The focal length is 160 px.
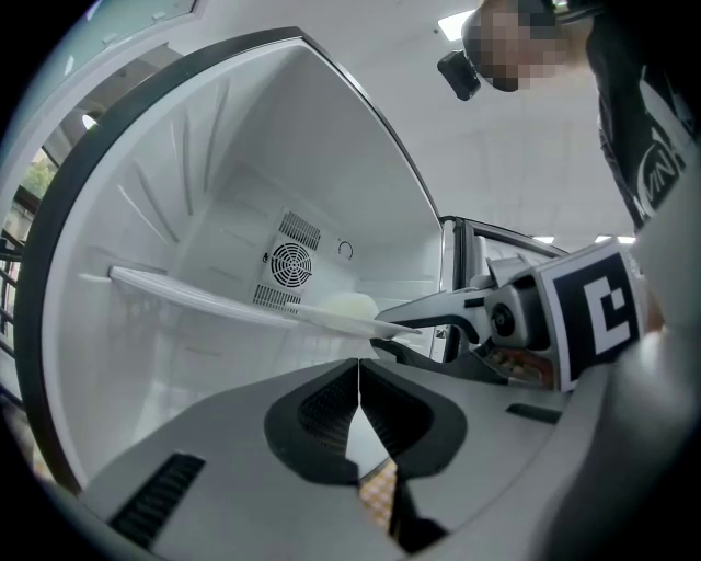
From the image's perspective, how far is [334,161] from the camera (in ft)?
0.68

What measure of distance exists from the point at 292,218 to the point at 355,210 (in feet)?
0.40

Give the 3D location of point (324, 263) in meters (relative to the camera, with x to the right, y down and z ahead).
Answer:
(-0.061, -0.036, 0.348)

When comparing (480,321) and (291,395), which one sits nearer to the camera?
(291,395)

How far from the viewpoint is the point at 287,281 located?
0.931 feet

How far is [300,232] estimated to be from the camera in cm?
30.6

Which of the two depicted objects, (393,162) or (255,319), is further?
(393,162)

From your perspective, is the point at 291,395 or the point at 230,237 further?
the point at 230,237

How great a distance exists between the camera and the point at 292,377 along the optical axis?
0.257ft

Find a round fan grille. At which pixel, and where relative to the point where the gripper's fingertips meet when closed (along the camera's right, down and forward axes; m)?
(290, 265), offset (-0.120, -0.079, 0.176)

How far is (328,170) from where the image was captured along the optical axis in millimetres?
225

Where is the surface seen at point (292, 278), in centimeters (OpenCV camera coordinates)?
(-11.0, -0.2, 29.2)

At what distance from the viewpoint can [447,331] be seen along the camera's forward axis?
24.9 cm

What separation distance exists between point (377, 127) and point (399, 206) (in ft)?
0.46

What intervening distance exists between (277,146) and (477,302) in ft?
0.99

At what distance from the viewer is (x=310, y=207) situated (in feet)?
1.03

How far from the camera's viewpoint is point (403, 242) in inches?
13.99

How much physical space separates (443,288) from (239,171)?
0.41 meters
